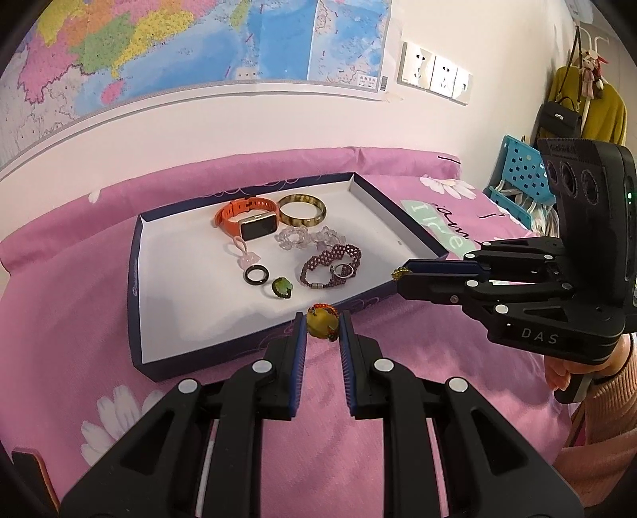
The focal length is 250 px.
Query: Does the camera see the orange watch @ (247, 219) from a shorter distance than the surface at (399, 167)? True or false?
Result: true
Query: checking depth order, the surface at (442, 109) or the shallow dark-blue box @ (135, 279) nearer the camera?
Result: the shallow dark-blue box @ (135, 279)
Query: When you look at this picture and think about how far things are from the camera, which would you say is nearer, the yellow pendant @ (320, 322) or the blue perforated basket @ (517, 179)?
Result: the yellow pendant
